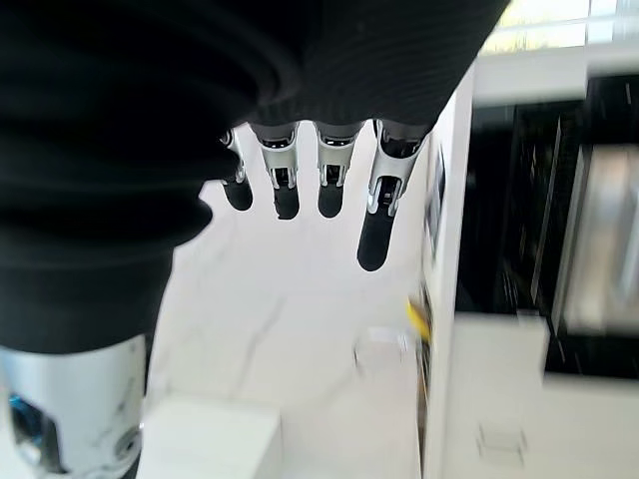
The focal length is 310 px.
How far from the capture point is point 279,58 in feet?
0.199

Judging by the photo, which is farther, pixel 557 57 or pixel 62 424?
pixel 557 57

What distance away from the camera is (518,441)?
105.4cm

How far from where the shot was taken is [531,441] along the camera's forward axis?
104.2cm

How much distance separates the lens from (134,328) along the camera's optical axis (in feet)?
0.210

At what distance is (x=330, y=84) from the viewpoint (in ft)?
0.249

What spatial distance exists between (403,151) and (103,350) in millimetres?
109

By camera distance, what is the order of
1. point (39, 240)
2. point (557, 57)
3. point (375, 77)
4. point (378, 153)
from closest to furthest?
1. point (39, 240)
2. point (375, 77)
3. point (378, 153)
4. point (557, 57)

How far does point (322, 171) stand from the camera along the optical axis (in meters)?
0.171

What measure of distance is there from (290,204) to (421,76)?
0.114m

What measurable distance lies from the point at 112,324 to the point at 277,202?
13.3cm

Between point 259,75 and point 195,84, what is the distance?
0.049 feet

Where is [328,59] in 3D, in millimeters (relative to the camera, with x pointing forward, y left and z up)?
(68, -5, 42)

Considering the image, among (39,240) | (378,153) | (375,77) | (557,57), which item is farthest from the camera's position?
(557,57)

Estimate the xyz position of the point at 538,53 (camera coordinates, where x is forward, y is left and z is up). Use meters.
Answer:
(0.745, -0.554, 0.483)

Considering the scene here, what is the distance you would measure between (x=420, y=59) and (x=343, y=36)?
20mm

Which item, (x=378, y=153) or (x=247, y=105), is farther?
(x=378, y=153)

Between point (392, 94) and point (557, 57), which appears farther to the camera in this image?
point (557, 57)

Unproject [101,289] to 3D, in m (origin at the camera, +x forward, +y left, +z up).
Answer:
(0.057, 0.037, -0.006)

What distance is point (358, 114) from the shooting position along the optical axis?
0.292 feet

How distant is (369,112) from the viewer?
88mm

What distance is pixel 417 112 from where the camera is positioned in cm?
8.8
